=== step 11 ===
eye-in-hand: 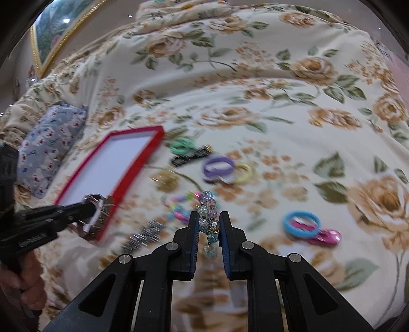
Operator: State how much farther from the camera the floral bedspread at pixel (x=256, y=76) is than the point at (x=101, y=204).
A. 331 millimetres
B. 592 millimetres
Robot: A. 331 millimetres
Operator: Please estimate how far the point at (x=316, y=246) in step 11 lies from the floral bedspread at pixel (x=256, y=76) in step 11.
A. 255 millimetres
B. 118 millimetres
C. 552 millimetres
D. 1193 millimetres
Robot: C. 552 millimetres
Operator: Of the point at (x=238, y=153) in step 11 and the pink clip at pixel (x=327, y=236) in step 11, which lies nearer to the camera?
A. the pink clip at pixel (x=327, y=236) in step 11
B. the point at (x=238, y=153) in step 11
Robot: A. the pink clip at pixel (x=327, y=236) in step 11
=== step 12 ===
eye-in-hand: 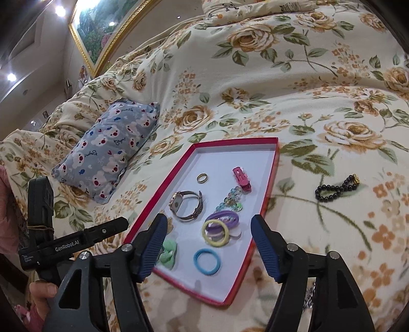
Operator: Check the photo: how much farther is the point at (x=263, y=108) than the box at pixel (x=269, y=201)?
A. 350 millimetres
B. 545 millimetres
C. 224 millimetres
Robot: C. 224 millimetres
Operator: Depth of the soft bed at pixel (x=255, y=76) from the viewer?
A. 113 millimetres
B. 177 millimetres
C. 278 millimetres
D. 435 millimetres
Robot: D. 435 millimetres
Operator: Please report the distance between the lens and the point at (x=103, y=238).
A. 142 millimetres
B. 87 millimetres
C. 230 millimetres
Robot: A. 142 millimetres
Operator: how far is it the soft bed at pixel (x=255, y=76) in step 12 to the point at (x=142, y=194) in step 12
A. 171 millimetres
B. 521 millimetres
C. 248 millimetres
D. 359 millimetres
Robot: B. 521 millimetres
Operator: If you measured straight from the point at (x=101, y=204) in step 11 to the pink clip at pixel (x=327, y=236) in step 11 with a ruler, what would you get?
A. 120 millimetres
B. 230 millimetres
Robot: B. 230 millimetres
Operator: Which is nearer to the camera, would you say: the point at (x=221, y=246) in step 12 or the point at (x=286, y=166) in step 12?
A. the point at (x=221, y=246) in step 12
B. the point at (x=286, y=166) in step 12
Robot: A. the point at (x=221, y=246) in step 12
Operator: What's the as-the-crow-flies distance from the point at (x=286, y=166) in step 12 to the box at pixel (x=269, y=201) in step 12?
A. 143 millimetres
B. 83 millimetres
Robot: B. 83 millimetres
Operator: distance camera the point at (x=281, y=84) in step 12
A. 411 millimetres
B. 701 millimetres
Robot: A. 411 millimetres
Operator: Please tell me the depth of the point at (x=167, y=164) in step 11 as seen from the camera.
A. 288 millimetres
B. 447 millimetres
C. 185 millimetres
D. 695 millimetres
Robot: A. 288 millimetres
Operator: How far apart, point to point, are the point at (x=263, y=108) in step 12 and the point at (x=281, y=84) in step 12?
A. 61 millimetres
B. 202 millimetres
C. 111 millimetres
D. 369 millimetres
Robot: C. 111 millimetres
